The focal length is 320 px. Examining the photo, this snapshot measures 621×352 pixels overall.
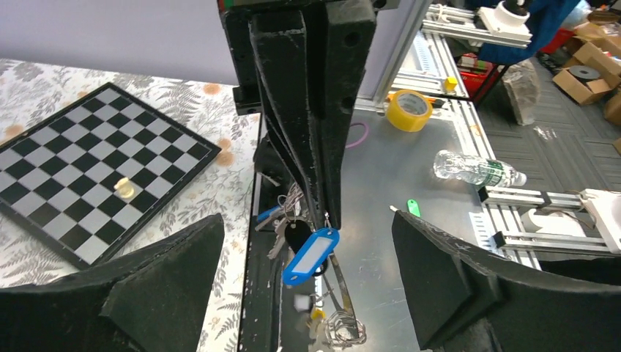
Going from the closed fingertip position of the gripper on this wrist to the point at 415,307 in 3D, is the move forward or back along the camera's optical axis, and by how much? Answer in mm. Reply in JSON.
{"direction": "back", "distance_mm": 35}

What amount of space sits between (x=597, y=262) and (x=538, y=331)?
3.322 feet

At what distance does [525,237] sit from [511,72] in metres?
1.711

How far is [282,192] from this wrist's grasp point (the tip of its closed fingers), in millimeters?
461

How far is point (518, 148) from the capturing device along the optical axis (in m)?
2.068

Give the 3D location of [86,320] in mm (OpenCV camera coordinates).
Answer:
(-42, 27, 59)

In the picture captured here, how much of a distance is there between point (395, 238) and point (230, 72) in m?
0.753

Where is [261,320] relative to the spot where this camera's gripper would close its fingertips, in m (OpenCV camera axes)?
(-0.078, 0.208, 0.353)

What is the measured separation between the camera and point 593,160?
2.141m

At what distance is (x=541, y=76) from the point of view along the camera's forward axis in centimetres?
263.8

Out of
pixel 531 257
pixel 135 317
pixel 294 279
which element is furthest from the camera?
pixel 531 257

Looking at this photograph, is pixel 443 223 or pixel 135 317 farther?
pixel 443 223

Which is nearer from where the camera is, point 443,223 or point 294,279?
point 294,279

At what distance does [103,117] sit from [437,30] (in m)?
1.055

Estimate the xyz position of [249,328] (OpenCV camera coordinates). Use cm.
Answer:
(-9.9, 23.5, 49.4)

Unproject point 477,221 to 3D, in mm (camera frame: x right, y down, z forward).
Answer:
(360, 91, 682)

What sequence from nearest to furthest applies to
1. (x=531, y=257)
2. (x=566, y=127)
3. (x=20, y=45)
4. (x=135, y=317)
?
1. (x=135, y=317)
2. (x=531, y=257)
3. (x=20, y=45)
4. (x=566, y=127)

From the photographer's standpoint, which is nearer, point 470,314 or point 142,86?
point 470,314

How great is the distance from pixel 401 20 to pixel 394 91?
0.790 ft

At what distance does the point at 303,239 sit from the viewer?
0.207 m

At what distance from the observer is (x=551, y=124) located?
89.88 inches

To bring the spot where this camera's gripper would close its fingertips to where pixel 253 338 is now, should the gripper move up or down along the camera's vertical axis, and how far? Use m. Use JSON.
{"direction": "down", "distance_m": 0.229}

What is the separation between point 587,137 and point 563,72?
2.056 feet

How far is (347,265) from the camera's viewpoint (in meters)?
0.577

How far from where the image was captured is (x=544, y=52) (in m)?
2.861

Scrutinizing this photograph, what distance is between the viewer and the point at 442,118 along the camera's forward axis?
85.4 cm

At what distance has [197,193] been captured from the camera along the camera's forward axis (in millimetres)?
608
